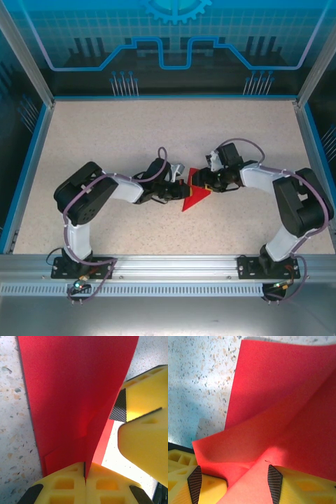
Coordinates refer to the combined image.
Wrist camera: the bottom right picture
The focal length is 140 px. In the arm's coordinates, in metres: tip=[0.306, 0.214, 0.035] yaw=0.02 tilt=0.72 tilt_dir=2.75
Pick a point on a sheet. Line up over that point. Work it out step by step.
Sheet: pixel (278, 424)
Where the gripper would land: (253, 459)
Error right in the picture: about 0.019 m
Error up in the picture: about 0.031 m
Picture right, in the arm's axes = (cos(yaw), sin(yaw)) = (cos(0.02), sin(0.02)) = (1.000, 0.020)
Picture up, in the arm's axes = (-sin(yaw), cos(yaw)) = (-0.020, 1.000)
Move = error right * picture right + error up * picture up = 0.019 * (1.000, 0.020) + 0.031 * (-0.020, 1.000) = (0.018, 0.031) m
Goal = tip + move = (0.306, 0.214) + (0.018, 0.031) = (0.324, 0.245) m
Length of the move = sqrt(0.018^2 + 0.031^2) = 0.036 m
Lined up to begin with (within 0.02 m)? 0.036 >= 0.02, so no
